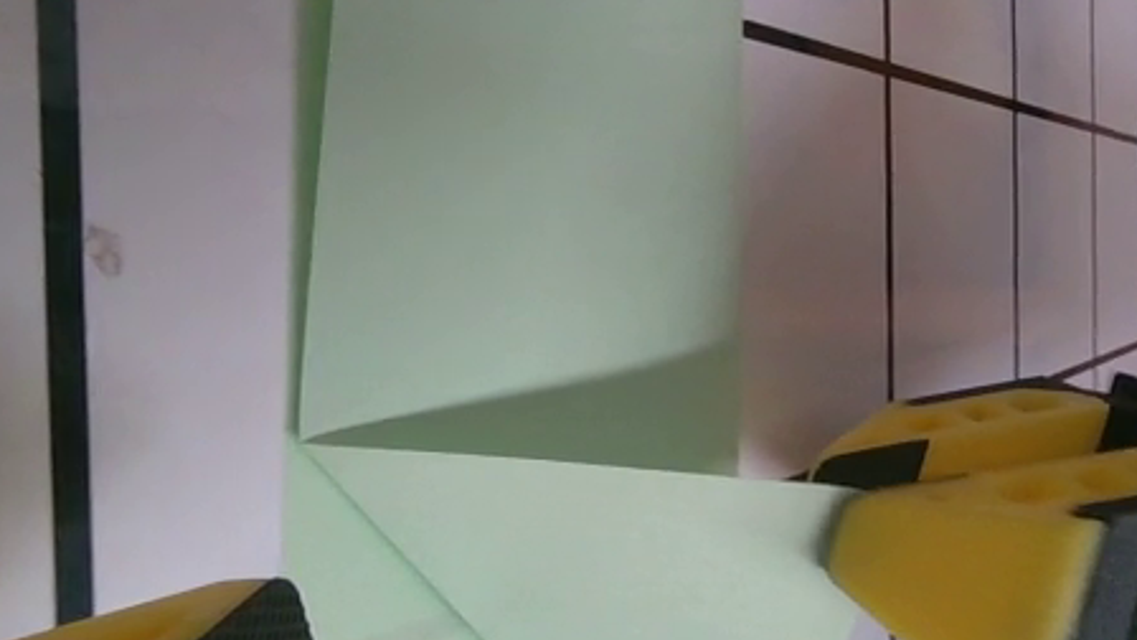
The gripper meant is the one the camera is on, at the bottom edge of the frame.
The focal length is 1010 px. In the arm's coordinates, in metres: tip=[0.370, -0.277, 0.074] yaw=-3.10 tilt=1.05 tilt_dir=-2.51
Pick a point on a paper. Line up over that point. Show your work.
Paper: pixel (582, 631)
Where the gripper would land: (312, 538)
Offset right in the picture ≈ 0.050 m
Offset up in the picture ≈ -0.024 m
Picture right, in the arm's axes = (cos(yaw), sin(yaw)) = (cos(-3.10), sin(-3.10)) = (-0.999, -0.042)
Picture up, in the arm's axes = (-sin(yaw), cos(yaw)) = (0.042, -0.999)
Move = offset right × picture right + offset up × picture up = 0.050 × (-0.999, -0.042) + (-0.024) × (0.042, -0.999) = (-0.051, 0.022) m
New position = tip + move = (0.370, -0.277) + (-0.051, 0.022) = (0.319, -0.255) m
Distance to move = √((-0.051)² + 0.022²) = 0.056 m
Lined up already (within 0.02 m)? 0.056 ≥ 0.02, so no
